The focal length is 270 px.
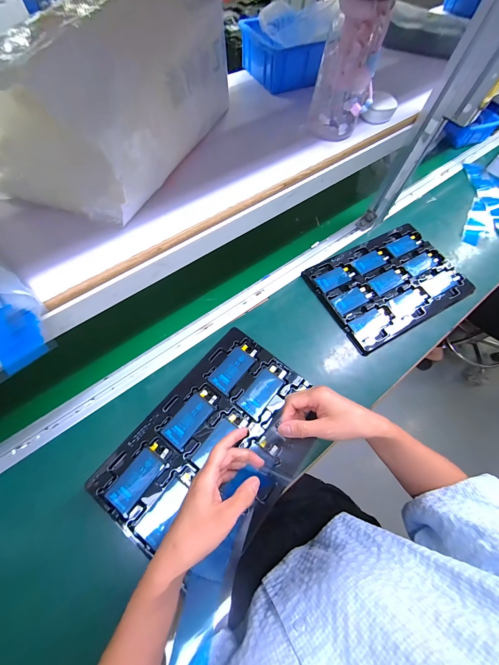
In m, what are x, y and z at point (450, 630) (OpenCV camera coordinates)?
(0.152, 0.225, 0.204)

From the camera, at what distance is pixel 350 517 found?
375 millimetres

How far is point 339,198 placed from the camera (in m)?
0.695

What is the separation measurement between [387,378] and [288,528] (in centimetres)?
32.4

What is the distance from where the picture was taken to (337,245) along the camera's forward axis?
649mm

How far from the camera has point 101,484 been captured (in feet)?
1.263

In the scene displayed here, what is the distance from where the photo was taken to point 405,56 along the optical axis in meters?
0.594

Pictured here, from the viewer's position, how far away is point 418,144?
1.666ft

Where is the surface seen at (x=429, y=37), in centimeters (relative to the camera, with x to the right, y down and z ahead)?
(37.1, -60.9, 55.6)

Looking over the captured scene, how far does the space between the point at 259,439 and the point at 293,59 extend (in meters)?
0.641

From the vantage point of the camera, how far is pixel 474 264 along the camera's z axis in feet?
2.115

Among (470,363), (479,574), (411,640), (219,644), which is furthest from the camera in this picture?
(470,363)

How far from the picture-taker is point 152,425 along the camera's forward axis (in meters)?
0.422

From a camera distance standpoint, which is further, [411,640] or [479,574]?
[479,574]

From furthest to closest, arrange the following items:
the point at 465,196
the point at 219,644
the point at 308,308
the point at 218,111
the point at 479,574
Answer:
1. the point at 465,196
2. the point at 308,308
3. the point at 218,111
4. the point at 219,644
5. the point at 479,574

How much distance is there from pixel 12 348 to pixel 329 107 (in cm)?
52.7

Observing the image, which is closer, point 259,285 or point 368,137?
point 368,137

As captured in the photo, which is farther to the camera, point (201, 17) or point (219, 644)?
point (201, 17)

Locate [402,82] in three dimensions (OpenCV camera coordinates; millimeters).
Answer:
(356, -581, 626)

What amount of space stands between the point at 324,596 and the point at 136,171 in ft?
1.622

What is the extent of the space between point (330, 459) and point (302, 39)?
80.5cm

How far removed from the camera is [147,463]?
40.4 centimetres

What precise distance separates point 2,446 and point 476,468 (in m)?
1.986
